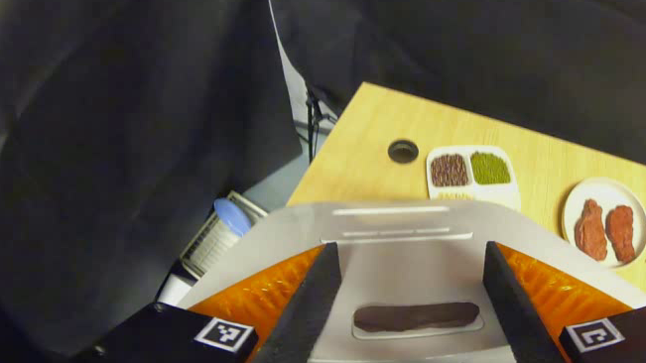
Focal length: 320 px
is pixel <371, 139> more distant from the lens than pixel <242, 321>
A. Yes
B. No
A
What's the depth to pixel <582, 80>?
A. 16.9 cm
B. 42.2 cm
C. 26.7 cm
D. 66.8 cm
B
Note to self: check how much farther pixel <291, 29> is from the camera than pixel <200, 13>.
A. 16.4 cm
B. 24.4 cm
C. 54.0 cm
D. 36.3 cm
B
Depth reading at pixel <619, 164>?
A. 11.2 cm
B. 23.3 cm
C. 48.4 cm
C
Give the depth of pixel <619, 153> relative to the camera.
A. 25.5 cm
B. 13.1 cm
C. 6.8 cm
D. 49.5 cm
D
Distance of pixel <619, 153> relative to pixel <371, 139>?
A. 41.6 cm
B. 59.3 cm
B
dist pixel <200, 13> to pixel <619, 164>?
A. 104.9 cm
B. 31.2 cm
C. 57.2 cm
A
